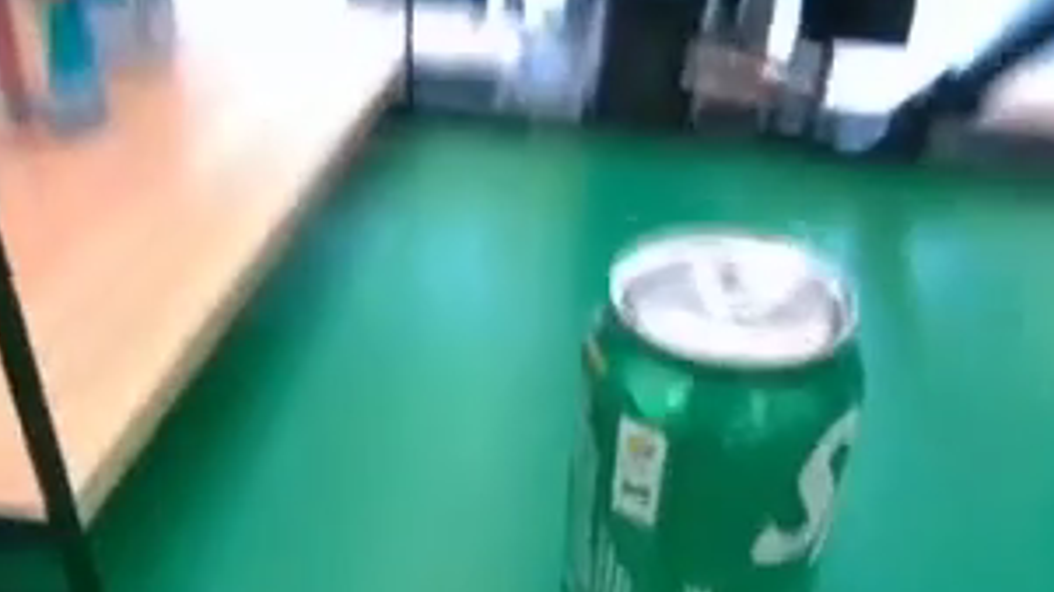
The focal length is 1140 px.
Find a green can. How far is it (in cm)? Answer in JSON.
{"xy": [723, 352], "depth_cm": 23.6}
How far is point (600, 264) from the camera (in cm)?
51.9
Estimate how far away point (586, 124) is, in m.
0.647
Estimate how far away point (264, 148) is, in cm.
49.4
